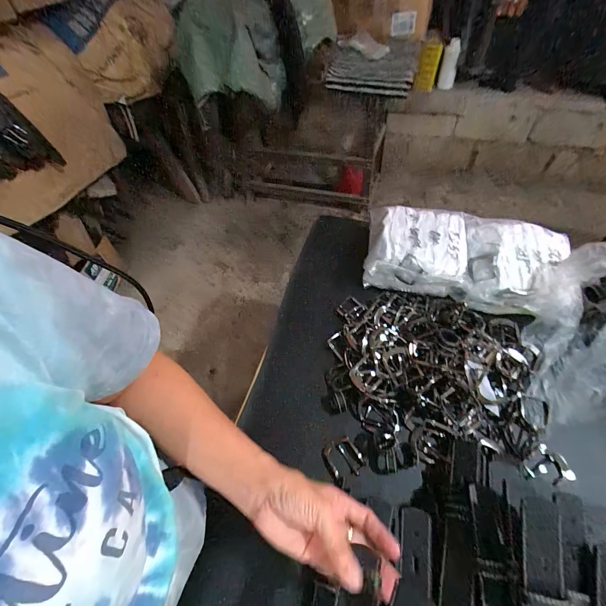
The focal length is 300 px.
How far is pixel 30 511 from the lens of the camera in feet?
0.527

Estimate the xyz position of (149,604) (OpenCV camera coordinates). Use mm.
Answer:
(-125, 247, 244)

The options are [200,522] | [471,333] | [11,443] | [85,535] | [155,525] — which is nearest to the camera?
[11,443]

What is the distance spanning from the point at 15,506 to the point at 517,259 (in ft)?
2.134

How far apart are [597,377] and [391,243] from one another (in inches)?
13.12

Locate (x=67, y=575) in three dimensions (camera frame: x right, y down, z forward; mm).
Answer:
(-136, 157, 173)

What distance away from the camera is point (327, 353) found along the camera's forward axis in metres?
0.502

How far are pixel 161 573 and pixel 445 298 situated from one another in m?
0.534

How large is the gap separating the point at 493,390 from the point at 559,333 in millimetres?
171

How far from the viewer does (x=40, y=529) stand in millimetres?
163

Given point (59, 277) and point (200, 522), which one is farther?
point (200, 522)

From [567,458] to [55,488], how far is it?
56.9 centimetres

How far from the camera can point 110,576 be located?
19.7 cm

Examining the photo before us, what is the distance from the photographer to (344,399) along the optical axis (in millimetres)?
462

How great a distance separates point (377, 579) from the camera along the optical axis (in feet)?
0.836

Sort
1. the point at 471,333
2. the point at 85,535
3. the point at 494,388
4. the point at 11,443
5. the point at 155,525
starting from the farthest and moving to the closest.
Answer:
1. the point at 471,333
2. the point at 494,388
3. the point at 155,525
4. the point at 85,535
5. the point at 11,443

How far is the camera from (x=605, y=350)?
37.5cm

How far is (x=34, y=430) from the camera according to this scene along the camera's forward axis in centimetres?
17.0

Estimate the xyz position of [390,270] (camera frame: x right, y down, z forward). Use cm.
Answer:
(15.5, -5.8, 52.9)

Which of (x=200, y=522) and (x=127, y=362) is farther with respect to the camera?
(x=200, y=522)

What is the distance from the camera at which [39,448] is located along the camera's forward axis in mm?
172

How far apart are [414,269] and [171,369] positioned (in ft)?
1.336

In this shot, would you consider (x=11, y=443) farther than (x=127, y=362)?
No
